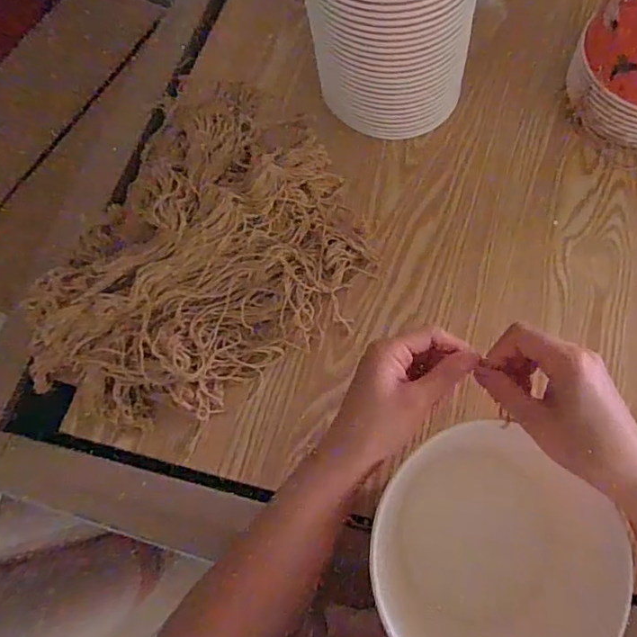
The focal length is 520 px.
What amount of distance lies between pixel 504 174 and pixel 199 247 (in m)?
0.33

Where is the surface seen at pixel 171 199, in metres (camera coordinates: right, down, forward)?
(-0.136, -0.115, 0.509)

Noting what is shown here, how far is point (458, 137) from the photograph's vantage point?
55.6 cm

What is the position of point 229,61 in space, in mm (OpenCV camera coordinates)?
(-103, -307, 617)

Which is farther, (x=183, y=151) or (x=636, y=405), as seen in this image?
(x=183, y=151)

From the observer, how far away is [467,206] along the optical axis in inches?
20.95

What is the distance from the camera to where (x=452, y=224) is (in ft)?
1.74

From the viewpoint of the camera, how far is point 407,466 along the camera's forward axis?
348mm

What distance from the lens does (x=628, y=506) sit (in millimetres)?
298

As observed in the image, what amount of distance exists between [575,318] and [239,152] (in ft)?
1.26

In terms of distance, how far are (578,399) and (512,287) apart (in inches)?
8.46

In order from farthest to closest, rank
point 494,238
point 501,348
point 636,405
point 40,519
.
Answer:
1. point 40,519
2. point 494,238
3. point 636,405
4. point 501,348

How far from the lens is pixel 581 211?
51.3 cm

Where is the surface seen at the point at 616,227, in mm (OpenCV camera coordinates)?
(316, -97, 503)

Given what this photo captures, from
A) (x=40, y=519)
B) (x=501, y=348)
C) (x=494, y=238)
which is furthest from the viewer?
(x=40, y=519)

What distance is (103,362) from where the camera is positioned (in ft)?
1.64

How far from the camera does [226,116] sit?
1.882 ft

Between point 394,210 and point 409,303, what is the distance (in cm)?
10.4

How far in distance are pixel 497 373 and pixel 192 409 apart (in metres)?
0.28

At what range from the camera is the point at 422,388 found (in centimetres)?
35.6

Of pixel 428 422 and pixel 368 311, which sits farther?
pixel 368 311

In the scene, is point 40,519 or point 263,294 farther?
point 40,519

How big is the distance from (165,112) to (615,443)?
559 mm
